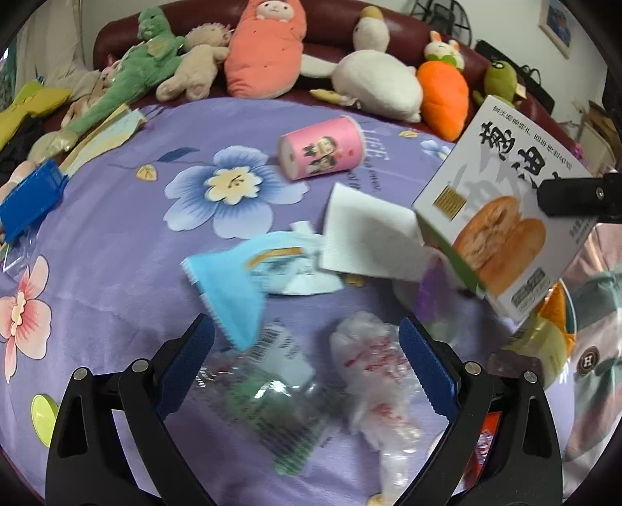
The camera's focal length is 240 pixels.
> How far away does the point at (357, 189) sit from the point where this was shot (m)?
0.276 m
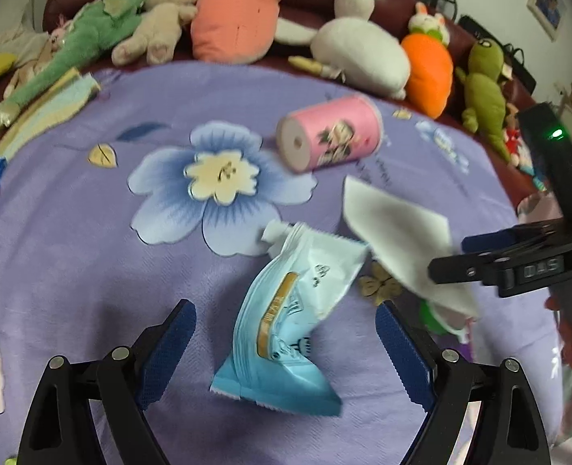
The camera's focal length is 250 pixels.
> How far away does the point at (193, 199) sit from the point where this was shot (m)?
0.184 m
